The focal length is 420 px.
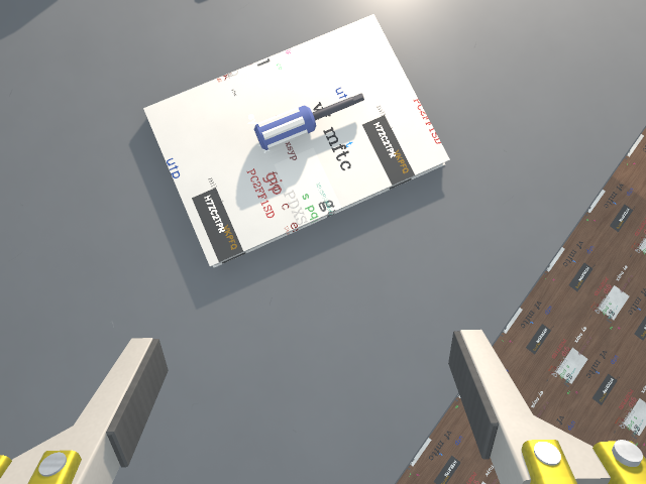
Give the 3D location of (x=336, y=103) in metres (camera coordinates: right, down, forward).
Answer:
(0.012, -0.125, 0.378)

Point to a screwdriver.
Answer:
[296,123]

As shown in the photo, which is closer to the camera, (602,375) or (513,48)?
(513,48)

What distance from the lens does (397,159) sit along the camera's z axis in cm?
38.8

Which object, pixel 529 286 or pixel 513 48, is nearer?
pixel 529 286

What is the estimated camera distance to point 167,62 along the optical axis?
415 mm

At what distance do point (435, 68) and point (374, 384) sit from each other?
31.0 cm

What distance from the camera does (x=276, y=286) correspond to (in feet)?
1.256

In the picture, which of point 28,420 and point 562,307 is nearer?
point 28,420

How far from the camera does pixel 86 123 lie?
0.404 m

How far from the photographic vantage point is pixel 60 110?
1.331 ft

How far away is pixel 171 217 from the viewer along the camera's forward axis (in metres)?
0.391

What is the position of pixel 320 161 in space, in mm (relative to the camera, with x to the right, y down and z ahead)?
(-2, -74, 386)

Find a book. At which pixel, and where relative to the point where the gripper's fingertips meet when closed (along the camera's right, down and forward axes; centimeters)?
(305, 169), offset (-1.2, -9.6, 26.8)

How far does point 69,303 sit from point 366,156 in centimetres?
30.0

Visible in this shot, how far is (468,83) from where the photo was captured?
0.416 metres

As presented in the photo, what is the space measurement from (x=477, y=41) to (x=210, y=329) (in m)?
0.382

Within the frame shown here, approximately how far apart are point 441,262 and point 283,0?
30.6cm

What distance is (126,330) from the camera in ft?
1.231
